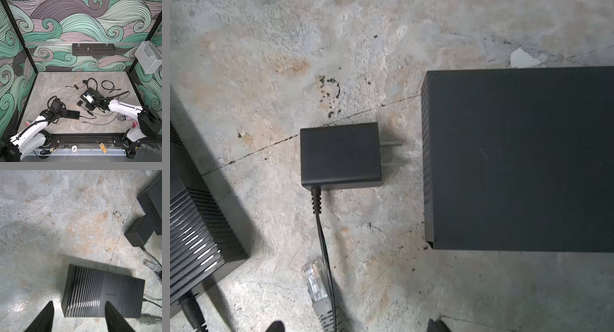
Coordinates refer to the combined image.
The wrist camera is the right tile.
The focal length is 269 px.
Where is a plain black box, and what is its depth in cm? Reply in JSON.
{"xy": [570, 159], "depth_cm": 15.3}
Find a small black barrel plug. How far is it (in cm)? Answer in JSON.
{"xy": [192, 312], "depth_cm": 16.0}
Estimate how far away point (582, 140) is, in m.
0.15
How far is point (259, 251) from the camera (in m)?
0.18
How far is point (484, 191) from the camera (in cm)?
15.3
